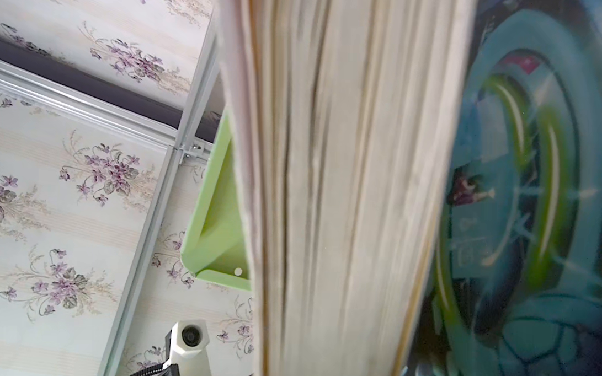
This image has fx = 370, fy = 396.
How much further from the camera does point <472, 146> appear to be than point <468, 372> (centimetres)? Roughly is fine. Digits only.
3
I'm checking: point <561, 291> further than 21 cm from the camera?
nope
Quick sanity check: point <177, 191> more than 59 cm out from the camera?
yep
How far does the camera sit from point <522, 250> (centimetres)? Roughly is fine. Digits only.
11
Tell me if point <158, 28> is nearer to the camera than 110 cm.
yep
